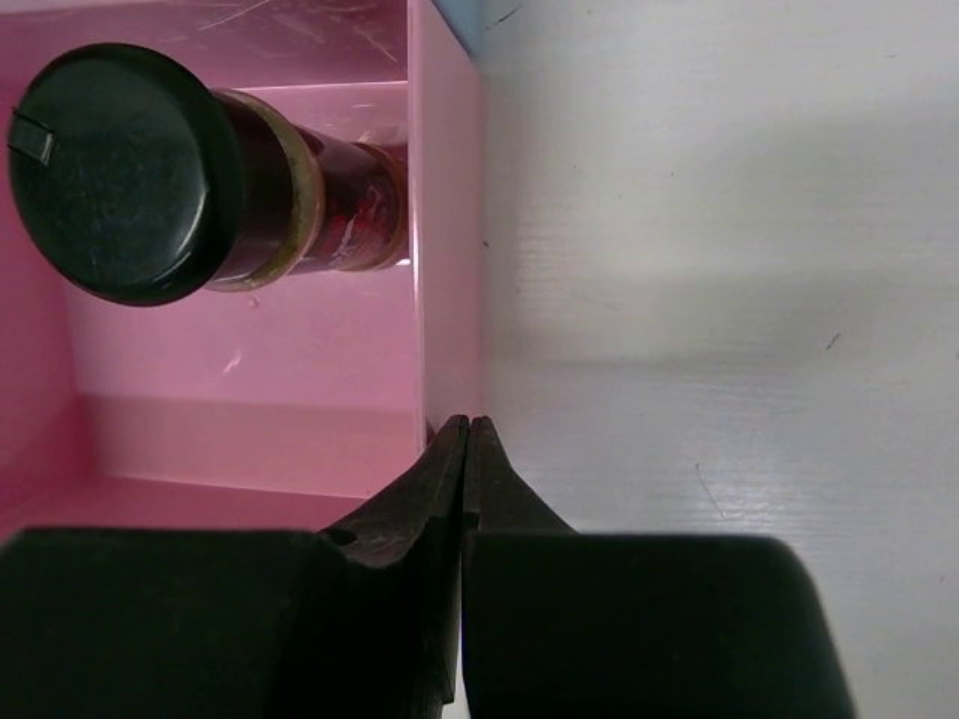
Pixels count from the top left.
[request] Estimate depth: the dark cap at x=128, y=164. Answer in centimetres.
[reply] about 9.0 centimetres
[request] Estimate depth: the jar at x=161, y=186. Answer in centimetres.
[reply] about 9.0 centimetres
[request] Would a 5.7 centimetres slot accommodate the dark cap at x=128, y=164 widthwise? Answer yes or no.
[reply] yes
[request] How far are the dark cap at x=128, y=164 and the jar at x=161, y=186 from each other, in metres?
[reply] about 0.006 metres
